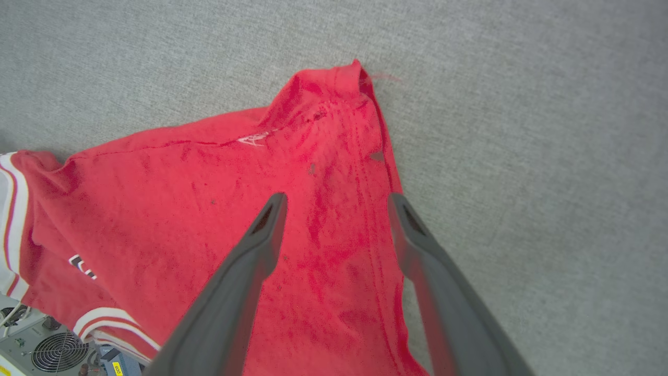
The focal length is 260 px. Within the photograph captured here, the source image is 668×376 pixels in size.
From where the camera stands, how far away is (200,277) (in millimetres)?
167

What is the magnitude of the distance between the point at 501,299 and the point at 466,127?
10.5 centimetres

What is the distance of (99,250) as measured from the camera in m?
0.163

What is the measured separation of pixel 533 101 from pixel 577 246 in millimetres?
88

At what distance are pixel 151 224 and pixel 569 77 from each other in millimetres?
271

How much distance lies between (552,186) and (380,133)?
10.2 cm

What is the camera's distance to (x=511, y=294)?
148mm

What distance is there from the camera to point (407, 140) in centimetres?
14.7

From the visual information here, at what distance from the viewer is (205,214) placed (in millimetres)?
166

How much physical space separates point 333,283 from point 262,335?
0.197 ft

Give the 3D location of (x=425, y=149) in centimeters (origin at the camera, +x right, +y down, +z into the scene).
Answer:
(5.4, -2.0, 14.6)

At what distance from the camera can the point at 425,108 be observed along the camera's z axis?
144mm

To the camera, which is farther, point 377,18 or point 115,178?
point 115,178

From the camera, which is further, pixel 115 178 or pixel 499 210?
pixel 115 178

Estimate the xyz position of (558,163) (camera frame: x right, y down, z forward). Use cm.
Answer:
(12.7, -1.2, 13.8)

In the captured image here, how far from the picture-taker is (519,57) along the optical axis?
5.40 inches

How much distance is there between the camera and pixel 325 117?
5.78 inches

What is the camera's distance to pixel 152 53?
0.164 metres

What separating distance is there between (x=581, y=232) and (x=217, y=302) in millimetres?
188

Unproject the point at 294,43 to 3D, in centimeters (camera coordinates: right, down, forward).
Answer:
(-2.3, -8.5, 15.1)
